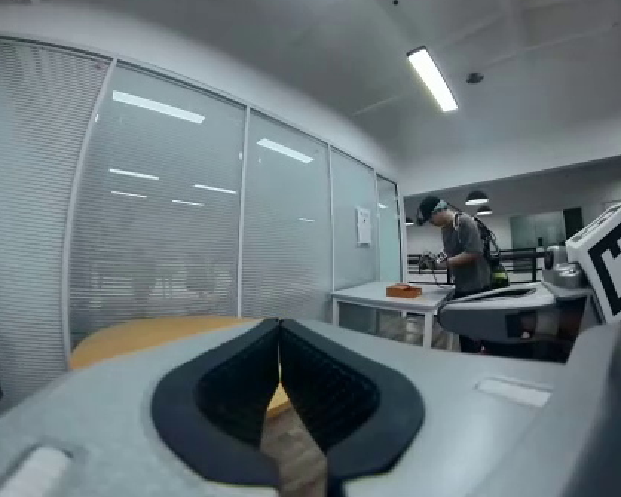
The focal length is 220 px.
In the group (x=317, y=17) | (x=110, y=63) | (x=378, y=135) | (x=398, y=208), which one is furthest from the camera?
(x=398, y=208)

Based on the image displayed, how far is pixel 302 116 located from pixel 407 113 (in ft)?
8.415

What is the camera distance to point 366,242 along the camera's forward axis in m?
2.982

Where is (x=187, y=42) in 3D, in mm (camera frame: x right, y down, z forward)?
(-958, -1652, 1167)

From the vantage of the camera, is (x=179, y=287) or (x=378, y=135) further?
(x=378, y=135)

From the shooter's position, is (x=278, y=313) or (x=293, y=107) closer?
(x=278, y=313)

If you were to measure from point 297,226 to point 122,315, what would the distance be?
1532 millimetres

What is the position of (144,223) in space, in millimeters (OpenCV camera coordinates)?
(-984, -124, 1118)

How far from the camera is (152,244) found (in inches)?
45.59

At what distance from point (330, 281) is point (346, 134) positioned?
197.2cm

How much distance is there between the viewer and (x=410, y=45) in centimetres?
205.1

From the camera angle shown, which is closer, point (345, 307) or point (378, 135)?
point (345, 307)

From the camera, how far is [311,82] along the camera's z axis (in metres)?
2.295

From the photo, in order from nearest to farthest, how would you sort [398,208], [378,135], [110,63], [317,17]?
[110,63]
[317,17]
[378,135]
[398,208]

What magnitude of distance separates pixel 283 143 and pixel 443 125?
361.7 cm

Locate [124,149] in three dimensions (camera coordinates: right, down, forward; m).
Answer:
(-1.119, -0.571, 0.982)

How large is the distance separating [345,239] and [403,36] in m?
2.620

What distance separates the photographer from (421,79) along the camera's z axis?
8.677ft

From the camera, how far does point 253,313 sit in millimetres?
1690

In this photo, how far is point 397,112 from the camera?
351.1cm

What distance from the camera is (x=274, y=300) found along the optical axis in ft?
6.033

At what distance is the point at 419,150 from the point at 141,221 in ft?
15.231

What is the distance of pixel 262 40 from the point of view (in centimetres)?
173.1
